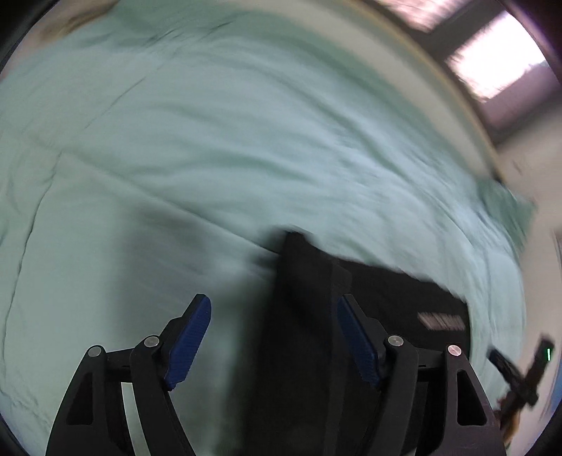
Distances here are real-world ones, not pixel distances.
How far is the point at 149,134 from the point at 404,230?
45.1 cm

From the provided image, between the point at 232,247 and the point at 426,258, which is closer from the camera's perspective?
the point at 232,247

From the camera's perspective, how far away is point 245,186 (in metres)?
0.244

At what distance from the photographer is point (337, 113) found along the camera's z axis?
0.380 m

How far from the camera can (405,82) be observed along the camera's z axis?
1.590 feet

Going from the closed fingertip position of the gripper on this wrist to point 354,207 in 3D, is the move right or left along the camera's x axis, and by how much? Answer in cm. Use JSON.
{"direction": "right", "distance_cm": 11.9}

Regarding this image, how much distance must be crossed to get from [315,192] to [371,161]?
0.189 metres

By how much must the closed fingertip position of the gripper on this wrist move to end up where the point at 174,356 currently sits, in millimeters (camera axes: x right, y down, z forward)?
(-38, 9, -65)

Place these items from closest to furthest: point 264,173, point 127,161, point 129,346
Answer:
point 129,346, point 127,161, point 264,173

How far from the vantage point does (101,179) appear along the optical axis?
6.79 inches

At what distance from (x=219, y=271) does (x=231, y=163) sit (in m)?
0.127

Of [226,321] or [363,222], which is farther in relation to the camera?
[363,222]

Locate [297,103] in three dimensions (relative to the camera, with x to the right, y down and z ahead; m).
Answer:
(0.034, -0.242, 0.336)

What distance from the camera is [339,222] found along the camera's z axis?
0.975 ft

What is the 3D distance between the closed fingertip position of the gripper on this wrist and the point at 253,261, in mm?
97

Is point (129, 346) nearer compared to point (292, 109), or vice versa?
point (129, 346)

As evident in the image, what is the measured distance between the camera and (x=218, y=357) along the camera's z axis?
17.7 cm

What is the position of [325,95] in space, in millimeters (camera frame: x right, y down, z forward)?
(101, -303, 384)

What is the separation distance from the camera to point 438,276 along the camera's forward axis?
40.0cm

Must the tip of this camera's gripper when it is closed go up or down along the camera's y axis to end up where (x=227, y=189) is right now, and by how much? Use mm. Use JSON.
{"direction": "up", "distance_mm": 89}

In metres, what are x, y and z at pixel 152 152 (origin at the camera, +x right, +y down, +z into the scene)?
(-0.145, -0.098, 0.206)

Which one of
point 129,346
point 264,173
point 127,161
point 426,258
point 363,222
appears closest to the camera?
point 129,346

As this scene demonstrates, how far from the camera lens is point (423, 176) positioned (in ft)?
1.633

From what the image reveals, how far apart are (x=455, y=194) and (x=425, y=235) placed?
38.0 centimetres

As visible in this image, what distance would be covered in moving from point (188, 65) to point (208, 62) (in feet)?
0.125

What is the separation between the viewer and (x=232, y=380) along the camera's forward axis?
173mm
